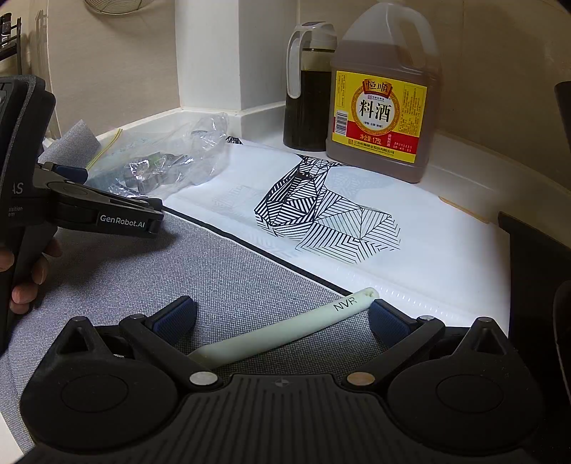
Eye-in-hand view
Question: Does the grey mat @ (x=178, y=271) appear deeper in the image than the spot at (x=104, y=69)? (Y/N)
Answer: N

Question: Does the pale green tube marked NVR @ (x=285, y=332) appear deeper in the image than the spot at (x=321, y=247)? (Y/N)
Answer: N

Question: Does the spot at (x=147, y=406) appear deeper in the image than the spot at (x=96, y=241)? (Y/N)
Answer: N

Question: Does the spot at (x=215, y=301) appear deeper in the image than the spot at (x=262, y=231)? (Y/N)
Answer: N

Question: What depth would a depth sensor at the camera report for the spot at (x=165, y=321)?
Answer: 99mm

